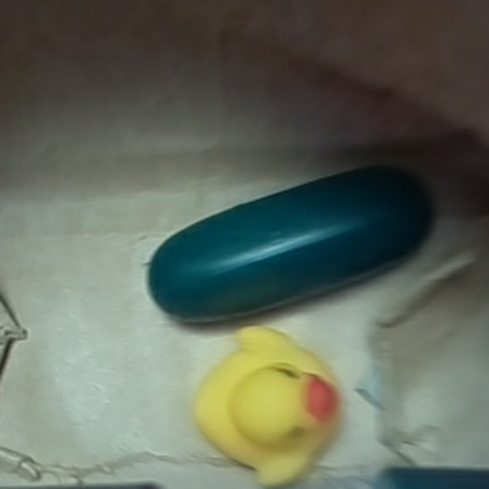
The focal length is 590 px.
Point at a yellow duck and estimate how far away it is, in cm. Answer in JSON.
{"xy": [265, 406], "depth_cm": 13.6}
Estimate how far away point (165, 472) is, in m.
0.149
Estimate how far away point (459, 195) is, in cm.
15.0
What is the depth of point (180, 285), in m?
0.145
